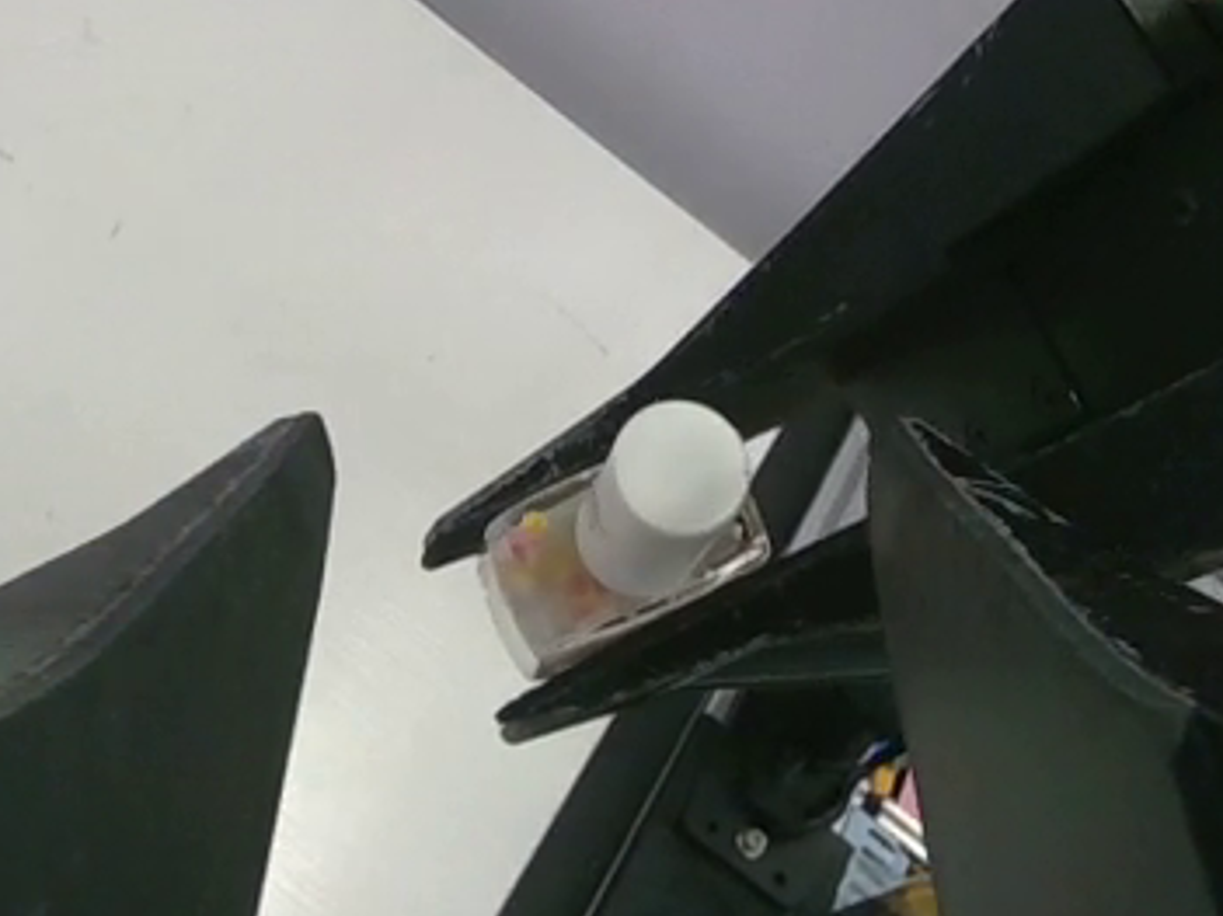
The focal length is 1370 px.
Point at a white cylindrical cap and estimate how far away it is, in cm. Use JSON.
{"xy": [667, 489], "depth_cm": 16.0}
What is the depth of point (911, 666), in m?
0.128
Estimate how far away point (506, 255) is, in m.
0.792
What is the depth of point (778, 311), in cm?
18.6
